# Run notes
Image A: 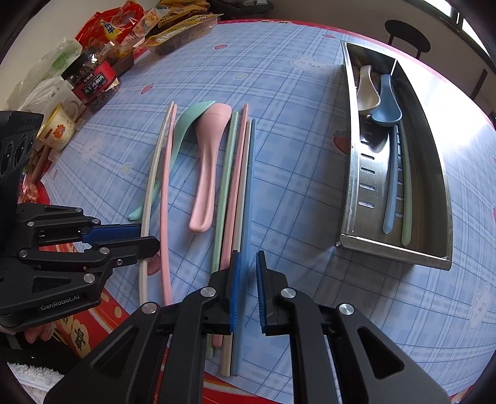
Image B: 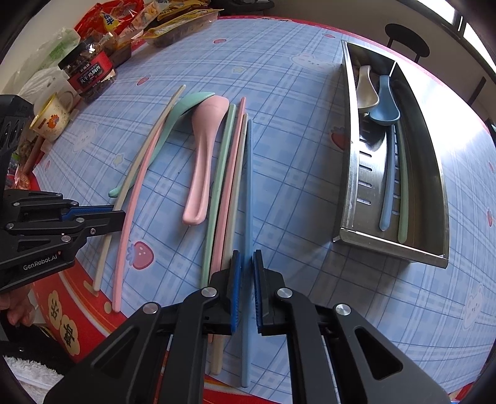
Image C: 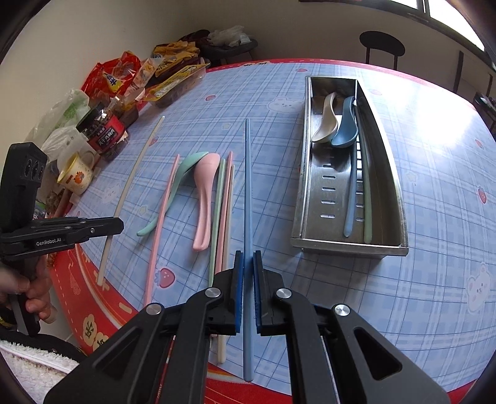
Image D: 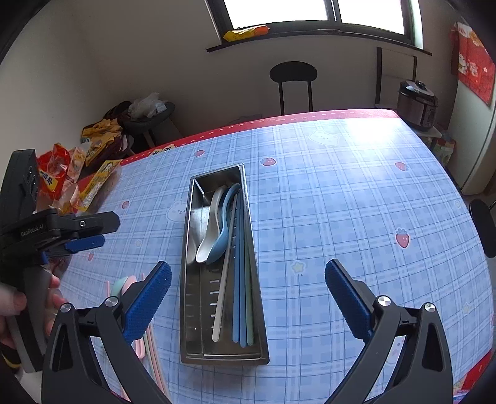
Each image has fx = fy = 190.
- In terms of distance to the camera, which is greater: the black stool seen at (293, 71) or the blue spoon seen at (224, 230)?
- The black stool
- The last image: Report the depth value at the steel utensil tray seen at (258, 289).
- Roughly 18.6cm
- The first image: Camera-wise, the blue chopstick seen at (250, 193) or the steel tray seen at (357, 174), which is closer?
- The steel tray
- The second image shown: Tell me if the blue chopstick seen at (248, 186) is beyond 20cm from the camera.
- No
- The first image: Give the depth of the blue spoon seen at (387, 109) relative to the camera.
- Roughly 14.2cm
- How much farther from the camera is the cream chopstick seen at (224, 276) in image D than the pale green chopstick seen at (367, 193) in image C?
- 7.0cm
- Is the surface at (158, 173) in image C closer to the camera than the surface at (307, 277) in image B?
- No
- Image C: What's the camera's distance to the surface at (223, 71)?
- Roughly 46.7cm
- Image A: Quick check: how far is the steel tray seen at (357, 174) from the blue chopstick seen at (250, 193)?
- Roughly 8.2cm
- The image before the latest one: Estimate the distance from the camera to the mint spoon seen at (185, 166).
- Roughly 23.8cm
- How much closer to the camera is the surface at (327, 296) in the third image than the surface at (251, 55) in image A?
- 9.5cm
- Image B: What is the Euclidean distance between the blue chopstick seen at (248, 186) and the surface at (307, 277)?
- Roughly 8.2cm
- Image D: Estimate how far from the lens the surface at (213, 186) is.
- Roughly 33.7cm
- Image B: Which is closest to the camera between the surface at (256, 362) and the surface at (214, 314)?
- The surface at (214, 314)
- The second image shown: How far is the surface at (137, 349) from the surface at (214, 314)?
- Roughly 3.7cm
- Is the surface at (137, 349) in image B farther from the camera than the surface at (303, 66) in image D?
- No
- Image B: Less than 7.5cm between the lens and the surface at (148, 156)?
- No
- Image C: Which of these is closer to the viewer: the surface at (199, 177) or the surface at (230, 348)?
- The surface at (230, 348)
